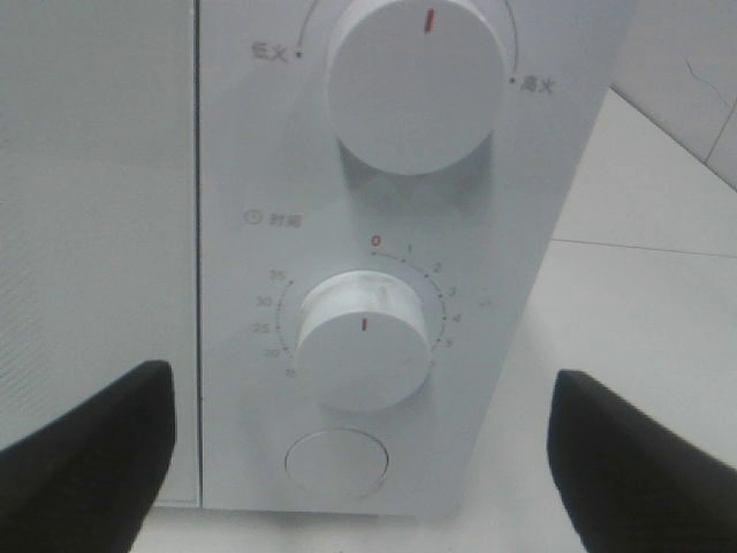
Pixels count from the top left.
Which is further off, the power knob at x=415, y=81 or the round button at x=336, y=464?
round button

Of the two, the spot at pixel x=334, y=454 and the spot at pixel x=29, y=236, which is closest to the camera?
spot at pixel x=29, y=236

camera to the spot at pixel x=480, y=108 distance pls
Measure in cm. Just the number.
11.8

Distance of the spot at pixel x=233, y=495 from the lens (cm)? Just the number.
19.9

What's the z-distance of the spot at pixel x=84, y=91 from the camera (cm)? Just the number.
12.8

